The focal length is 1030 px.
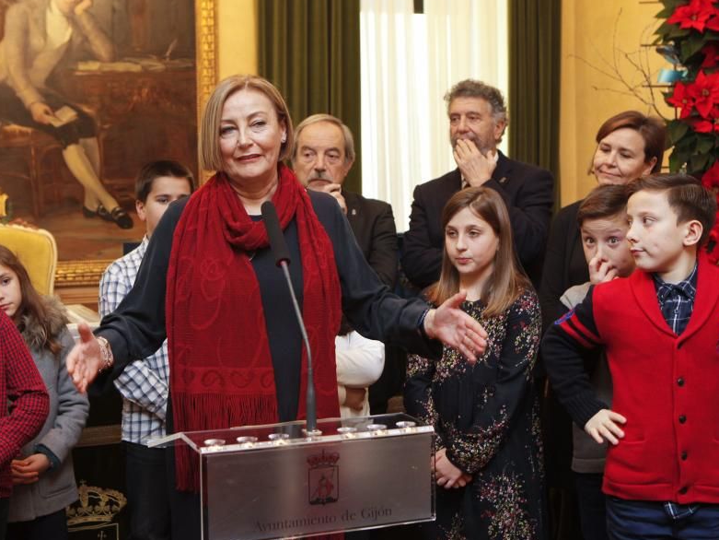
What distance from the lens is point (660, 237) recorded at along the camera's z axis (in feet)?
9.01

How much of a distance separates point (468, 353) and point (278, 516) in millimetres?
561

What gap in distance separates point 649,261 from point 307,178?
5.55ft

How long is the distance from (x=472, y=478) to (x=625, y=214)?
3.10 ft

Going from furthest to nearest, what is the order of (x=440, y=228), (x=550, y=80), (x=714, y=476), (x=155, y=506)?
1. (x=550, y=80)
2. (x=440, y=228)
3. (x=155, y=506)
4. (x=714, y=476)

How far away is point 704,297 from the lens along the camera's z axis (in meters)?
2.75

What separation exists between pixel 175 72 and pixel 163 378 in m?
4.80

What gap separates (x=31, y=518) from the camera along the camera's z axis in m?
3.20

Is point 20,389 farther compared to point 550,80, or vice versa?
point 550,80

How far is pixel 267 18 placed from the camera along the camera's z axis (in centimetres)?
774

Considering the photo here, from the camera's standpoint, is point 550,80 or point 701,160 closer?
point 701,160

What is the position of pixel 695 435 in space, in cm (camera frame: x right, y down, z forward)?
(87, 43, 272)

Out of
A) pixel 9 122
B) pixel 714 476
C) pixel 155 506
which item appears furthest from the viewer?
pixel 9 122

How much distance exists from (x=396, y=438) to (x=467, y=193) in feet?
5.98

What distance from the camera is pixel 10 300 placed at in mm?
3338

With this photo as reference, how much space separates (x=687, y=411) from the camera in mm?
2712

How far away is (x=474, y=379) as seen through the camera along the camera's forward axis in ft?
10.5

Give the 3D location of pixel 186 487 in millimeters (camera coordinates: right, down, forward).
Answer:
(-369, 464, 2199)

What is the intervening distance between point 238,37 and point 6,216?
86.0 inches

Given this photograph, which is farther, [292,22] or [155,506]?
[292,22]

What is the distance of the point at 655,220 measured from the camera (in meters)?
2.76

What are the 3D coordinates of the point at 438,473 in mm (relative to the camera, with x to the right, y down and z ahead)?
(243, 625, 3204)

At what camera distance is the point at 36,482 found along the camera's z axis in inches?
127
